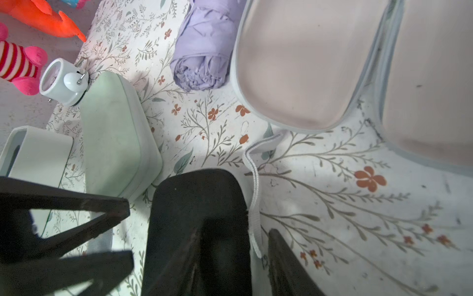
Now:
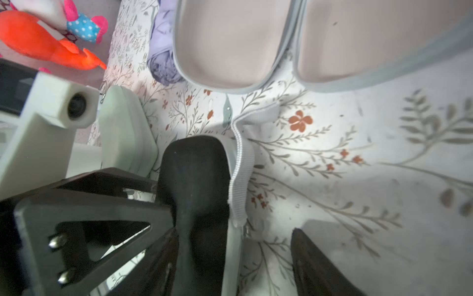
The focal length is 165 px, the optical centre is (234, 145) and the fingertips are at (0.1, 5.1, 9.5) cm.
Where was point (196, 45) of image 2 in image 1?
[252, 60]
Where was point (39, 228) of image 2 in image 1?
out of view
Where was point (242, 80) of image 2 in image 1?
[298, 114]
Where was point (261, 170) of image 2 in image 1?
[316, 222]
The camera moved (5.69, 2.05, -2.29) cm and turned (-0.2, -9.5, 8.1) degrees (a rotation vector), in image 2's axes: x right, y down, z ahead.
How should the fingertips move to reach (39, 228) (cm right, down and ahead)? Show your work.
Same point in image 1: out of view, so can't triangulate
Depth by eye ≈ 9.3 cm
Right of the camera ≈ -11.0 cm
Down from the camera ≈ 4.4 cm
From the fingertips = (right, down, depth) − fingertips = (-11.0, 4.4, 9.3) − (0.1, 5.1, 9.5) = (-11.1, -0.7, -0.2) cm
Between the fingers? no
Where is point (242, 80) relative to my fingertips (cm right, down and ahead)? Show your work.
Same point in image 1: (298, 114)
Lens distortion: small
Without the rotation = (298, 114) rotated by (0.2, 9.5, -8.1) degrees = (326, 99)
Shift in x = 326 − 242 = 84 px
Pixels from centre = 326 − 234 = 92 px
Depth = (focal length × move right − pixels from centre × move ahead) ÷ shift = (165 × 5.69 − 92 × (-2.29)) ÷ 84 = (938.85 − (-210.68)) ÷ 84 = 1149.53 ÷ 84 = 13.7 cm
Right of the camera ≈ 0.7 cm
Down from the camera ≈ -5.0 cm
From the fingertips = (right, down, depth) − fingertips = (0.7, -5.0, 13.7) − (0.1, 5.1, 9.5) = (0.6, -10.1, 4.2) cm
Between the fingers? no
